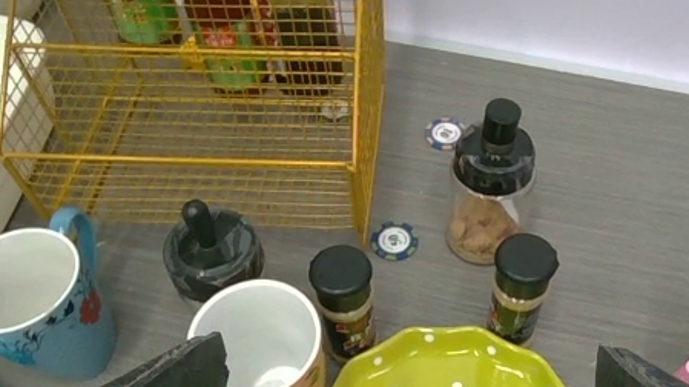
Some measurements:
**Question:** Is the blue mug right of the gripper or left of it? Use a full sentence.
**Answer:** With respect to the fingers, the blue mug is located on the left.

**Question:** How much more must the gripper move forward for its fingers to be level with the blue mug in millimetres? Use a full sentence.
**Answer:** Measured along the approach axis, the fingertips are short of the blue mug by 202 mm.

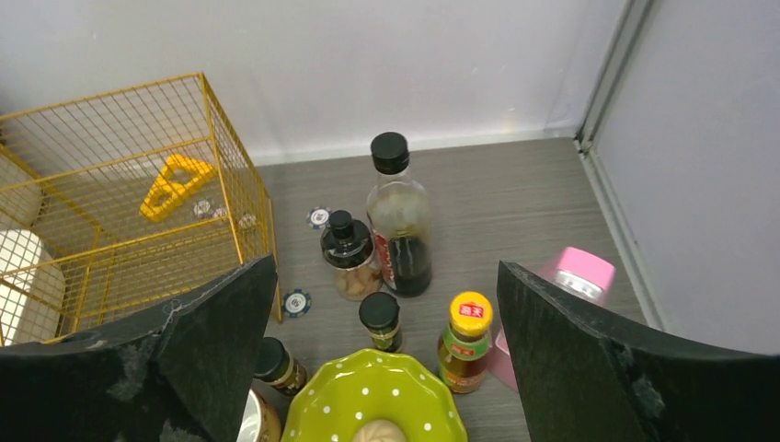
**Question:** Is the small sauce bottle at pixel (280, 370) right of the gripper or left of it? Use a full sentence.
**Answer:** With respect to the fingers, the small sauce bottle at pixel (280, 370) is located on the left.

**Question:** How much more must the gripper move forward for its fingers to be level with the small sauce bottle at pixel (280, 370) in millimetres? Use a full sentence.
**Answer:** Measured along the approach axis, the fingertips are short of the small sauce bottle at pixel (280, 370) by 52 mm.

